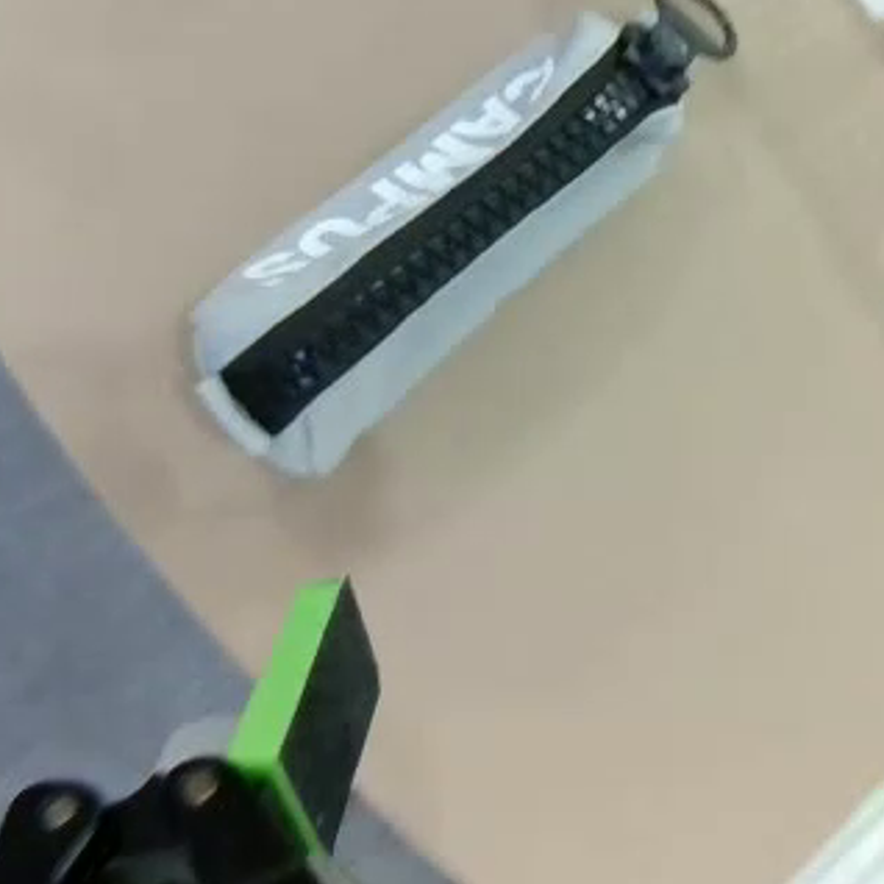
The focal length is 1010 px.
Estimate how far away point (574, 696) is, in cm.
41.5
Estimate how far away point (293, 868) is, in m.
0.082
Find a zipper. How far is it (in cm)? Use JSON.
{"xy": [276, 376], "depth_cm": 30.7}
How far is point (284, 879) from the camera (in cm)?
8.1
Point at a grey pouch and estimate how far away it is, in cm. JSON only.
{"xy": [376, 284], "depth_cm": 31.1}
